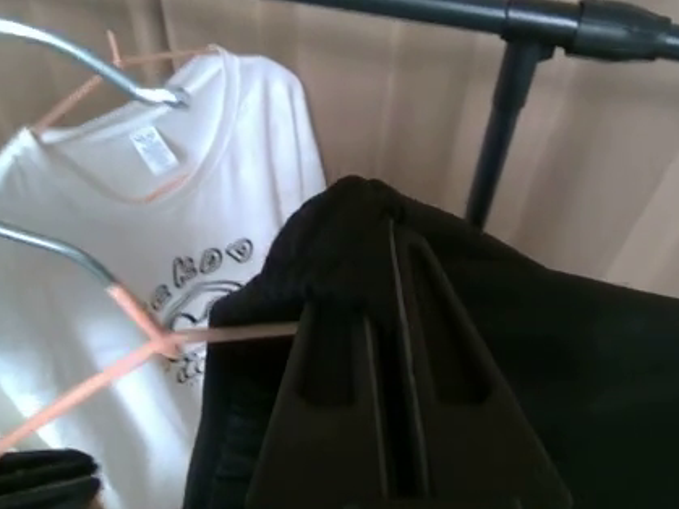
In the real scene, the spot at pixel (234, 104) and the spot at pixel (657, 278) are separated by 59.1 cm, point to point.
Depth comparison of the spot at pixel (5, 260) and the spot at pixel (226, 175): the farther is the spot at pixel (226, 175).
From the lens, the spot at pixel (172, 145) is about 48.9 cm away.
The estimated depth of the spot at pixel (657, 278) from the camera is 70.9 cm.
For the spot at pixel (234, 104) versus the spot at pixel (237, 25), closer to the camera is the spot at pixel (234, 104).
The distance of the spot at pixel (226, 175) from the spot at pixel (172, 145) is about 8.0 cm.
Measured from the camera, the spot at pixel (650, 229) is 65.7 cm away.
